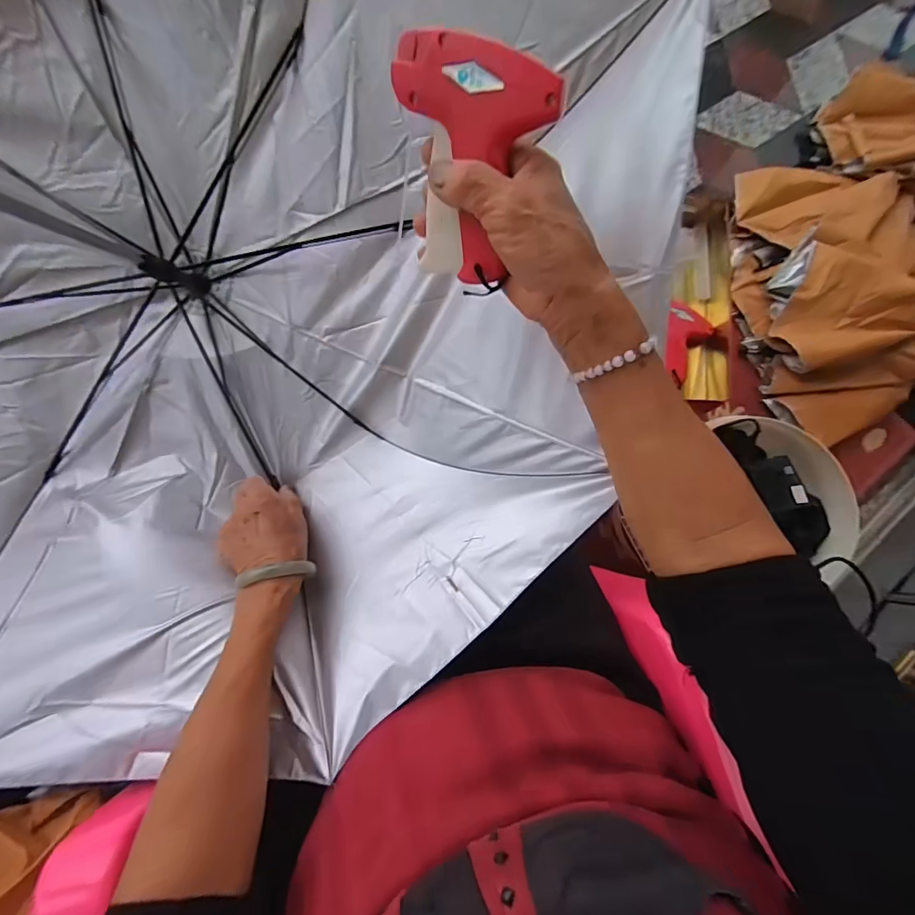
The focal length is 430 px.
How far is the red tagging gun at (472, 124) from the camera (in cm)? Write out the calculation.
Opposite edges: (476, 35), (476, 286)
Actual span: about 15.5 cm
Apparent span = 286 - 35 = 251 px
Depth = focal length * actual span / apparent span = 430 * 15.5 / 251 = 26.6 cm
